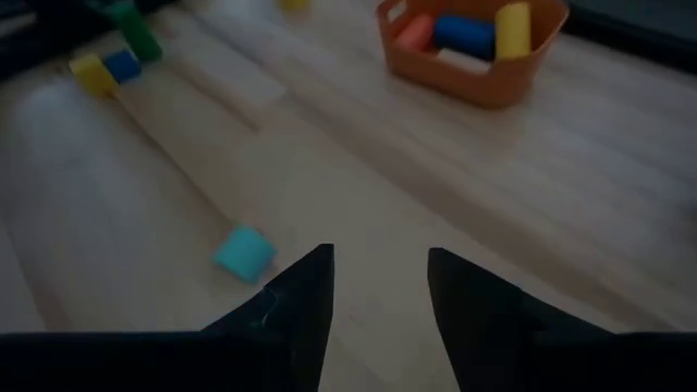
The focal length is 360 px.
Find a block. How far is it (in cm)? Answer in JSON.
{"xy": [242, 253], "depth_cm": 24.5}
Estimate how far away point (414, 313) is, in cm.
22.5
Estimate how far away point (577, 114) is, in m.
0.309
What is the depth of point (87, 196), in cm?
31.3
